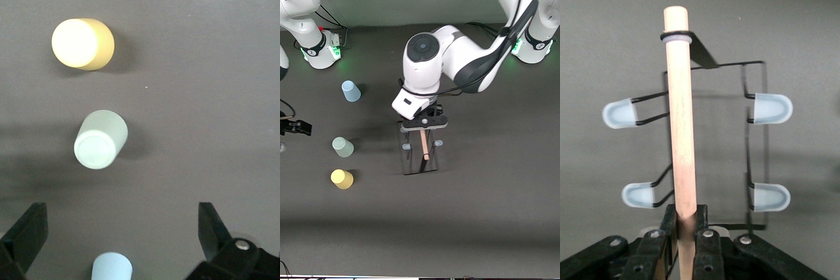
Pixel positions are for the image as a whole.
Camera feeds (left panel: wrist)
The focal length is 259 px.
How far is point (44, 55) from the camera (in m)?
0.395
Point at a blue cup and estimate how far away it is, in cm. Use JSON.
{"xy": [112, 268], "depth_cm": 46.1}
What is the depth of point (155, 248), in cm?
48.4
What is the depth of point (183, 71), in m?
0.398
